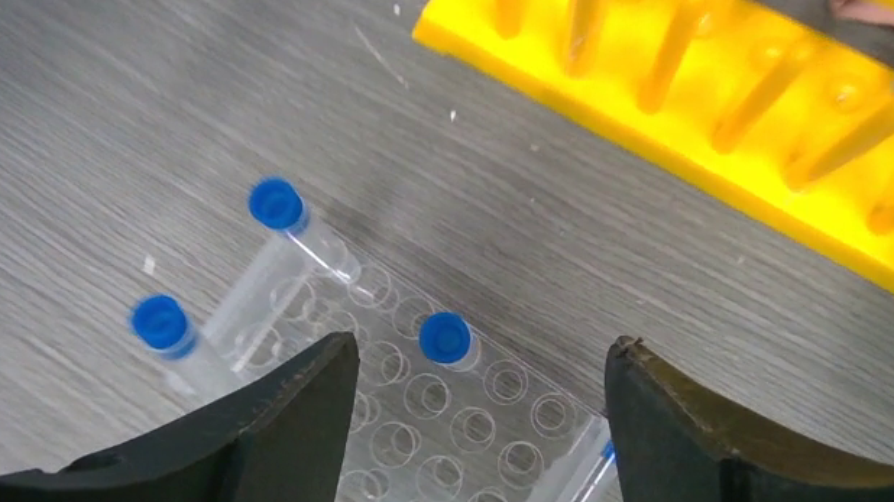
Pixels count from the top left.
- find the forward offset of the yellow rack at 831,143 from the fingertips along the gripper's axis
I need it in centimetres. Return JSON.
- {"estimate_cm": 7.8}
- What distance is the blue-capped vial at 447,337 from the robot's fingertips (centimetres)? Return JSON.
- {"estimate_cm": 0.8}
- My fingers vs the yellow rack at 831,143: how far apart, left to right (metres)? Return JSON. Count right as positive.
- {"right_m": 0.114}
